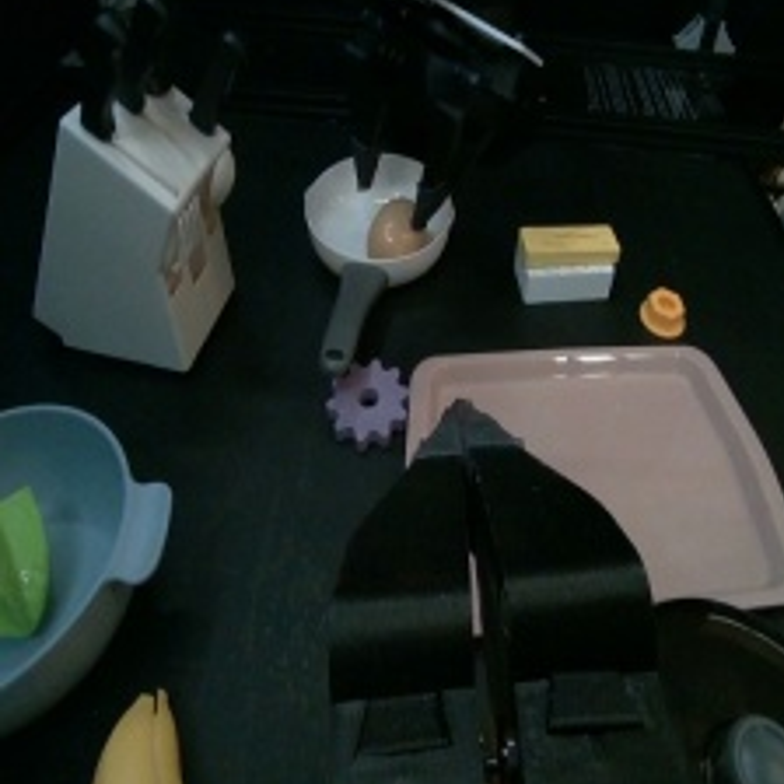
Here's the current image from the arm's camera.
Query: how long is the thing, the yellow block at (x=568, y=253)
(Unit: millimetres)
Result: 75 millimetres
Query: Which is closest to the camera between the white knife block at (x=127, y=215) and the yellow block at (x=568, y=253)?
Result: the white knife block
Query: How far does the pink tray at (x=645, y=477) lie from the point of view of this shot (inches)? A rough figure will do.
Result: 13 inches
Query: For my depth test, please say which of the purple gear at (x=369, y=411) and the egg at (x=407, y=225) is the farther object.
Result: the egg
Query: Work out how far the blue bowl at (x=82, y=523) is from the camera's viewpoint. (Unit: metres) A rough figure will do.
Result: 0.28 metres
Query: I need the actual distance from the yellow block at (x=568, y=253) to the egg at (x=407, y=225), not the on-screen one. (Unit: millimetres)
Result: 118 millimetres
